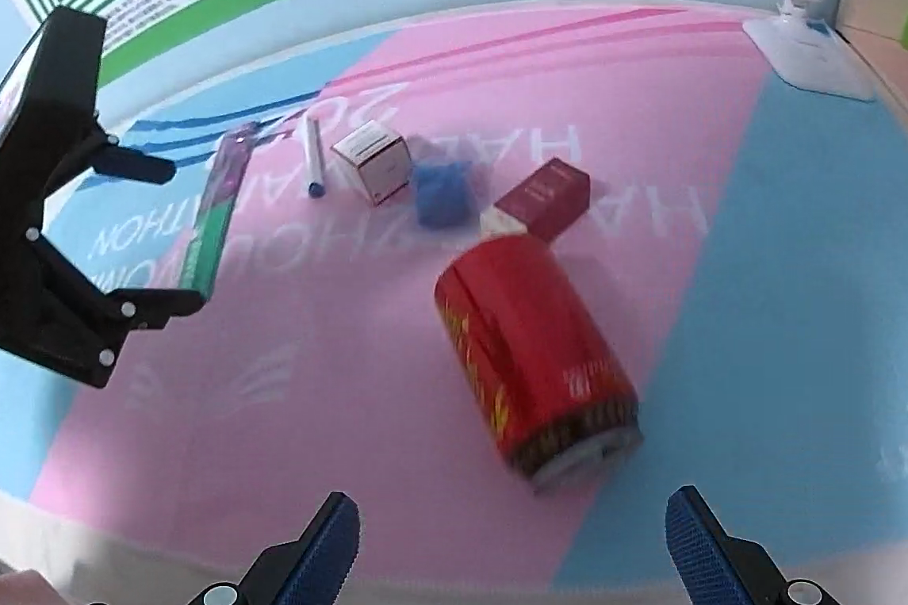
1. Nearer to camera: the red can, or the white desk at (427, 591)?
the red can
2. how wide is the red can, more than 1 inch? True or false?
True.
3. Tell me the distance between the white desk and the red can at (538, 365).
About 4.9 inches, straight-line.
